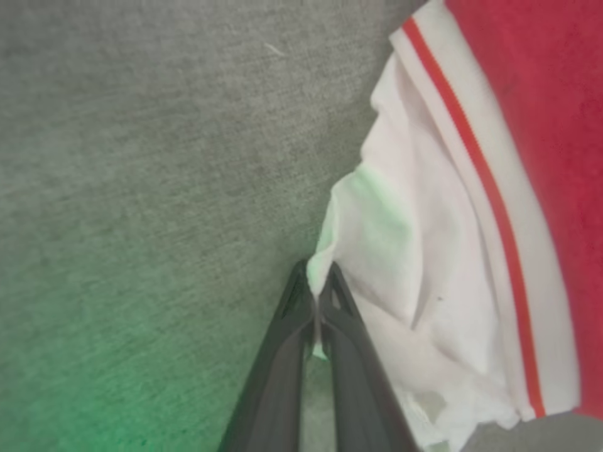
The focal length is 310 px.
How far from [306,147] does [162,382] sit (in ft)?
0.24

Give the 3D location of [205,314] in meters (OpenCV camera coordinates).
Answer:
(-0.025, 0.023, 0.082)

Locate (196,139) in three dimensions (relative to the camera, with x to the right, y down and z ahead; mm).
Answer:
(-26, -21, 78)

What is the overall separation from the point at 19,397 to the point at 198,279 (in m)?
0.05

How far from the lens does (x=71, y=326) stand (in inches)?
2.87

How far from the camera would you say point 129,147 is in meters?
0.07

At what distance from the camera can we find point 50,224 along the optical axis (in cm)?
7.1

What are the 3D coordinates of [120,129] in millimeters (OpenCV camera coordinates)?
(-42, -22, 74)

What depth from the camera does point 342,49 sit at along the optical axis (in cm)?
8.8

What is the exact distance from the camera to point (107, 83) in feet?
0.24

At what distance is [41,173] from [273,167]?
0.169ft

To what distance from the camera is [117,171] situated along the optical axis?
0.07 m

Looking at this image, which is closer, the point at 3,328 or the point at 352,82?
the point at 3,328

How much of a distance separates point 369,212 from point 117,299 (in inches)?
2.74

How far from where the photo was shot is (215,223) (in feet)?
0.27

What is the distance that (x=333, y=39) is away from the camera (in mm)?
87

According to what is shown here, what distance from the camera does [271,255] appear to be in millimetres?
86

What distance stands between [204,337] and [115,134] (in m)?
0.05

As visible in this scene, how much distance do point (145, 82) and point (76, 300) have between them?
53 millimetres
